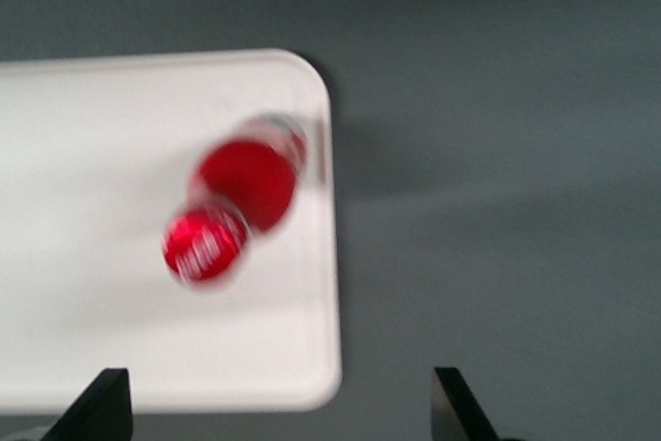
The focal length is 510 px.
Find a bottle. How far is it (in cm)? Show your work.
Position in the image: (240, 189)
Endpoints: (199, 163), (267, 230)
Size in pixels = √((267 - 199)² + (230 - 163)²) = 95 px
Actual size ≈ 4.4 cm
Depth = focal length × actual size / size in pixels = 510 × 4.4 / 95 = 23.6 cm
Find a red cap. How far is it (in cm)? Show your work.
Position in the image: (209, 235)
Endpoints: (173, 271), (235, 209)
Size in pixels = √((235 - 173)² + (271 - 209)²) = 88 px
Actual size ≈ 3.2 cm
Depth = focal length × actual size / size in pixels = 510 × 3.2 / 88 = 18.5 cm
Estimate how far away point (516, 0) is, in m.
0.32
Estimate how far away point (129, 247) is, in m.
0.37
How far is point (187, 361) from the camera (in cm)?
39.5
